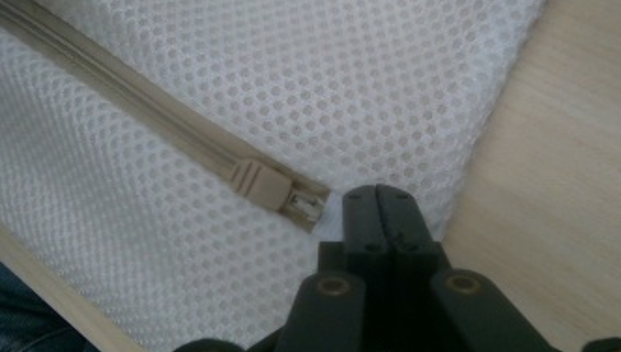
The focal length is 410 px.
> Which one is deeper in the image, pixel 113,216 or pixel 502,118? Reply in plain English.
That's pixel 113,216.
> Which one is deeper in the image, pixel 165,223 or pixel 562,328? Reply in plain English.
That's pixel 165,223.
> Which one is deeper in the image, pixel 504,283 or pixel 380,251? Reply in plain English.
That's pixel 504,283.
